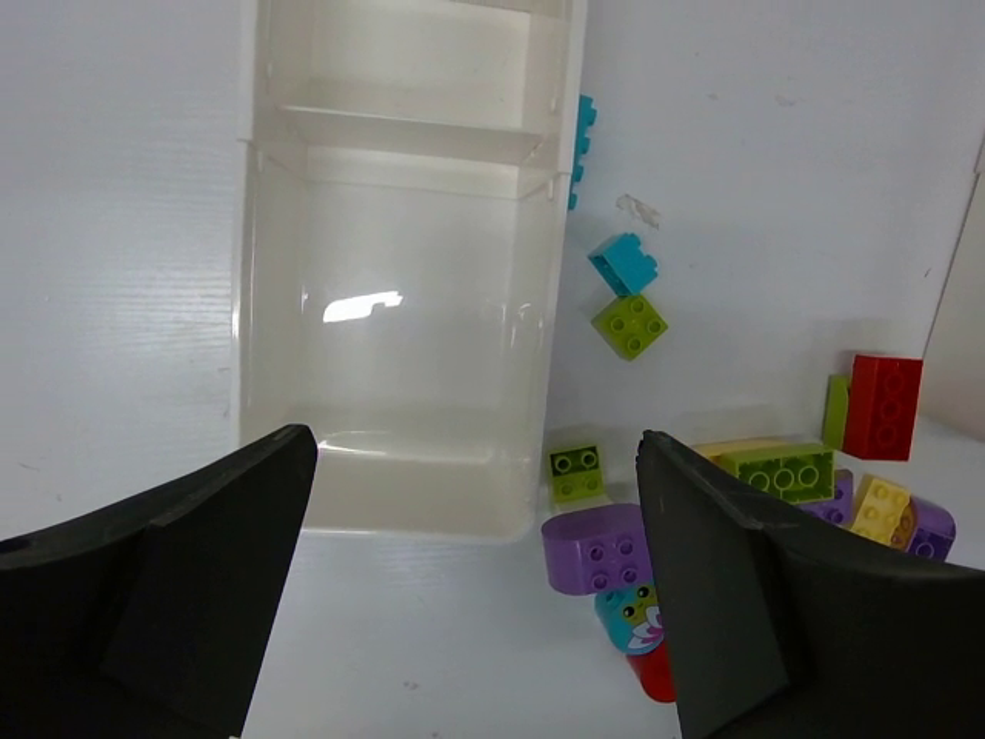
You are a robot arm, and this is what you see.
What is the forward (approach-axis) distance from the jaw tips to the small cube @ (596, 553)? Answer: Around 4.7 centimeters.
Would the tool's pointing direction hit within 3 centimeters of the white tray @ (408, 134)? Reply YES or NO. Answer: NO.
How far should you strafe to line up with the small cube @ (596, 553)? Answer: 6.0 centimeters right.
How much does the wrist need to advance for the fingertips to be even with the white tray @ (408, 134)? Answer: Around 21.2 centimeters.
